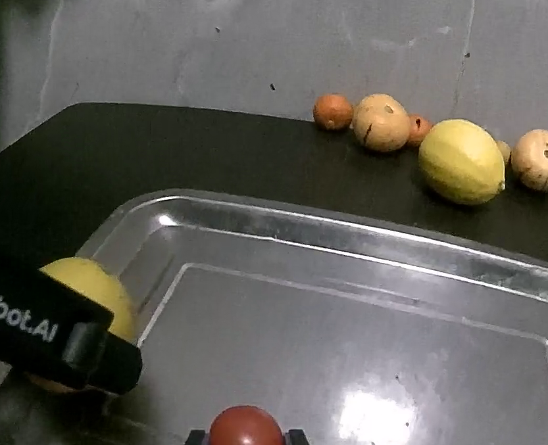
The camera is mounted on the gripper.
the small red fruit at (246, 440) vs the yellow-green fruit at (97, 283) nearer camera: small red fruit
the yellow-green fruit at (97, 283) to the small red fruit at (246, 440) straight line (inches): 3.1
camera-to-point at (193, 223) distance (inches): 11.5
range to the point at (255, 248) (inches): 11.1
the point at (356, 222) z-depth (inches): 10.8
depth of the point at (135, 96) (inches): 18.2
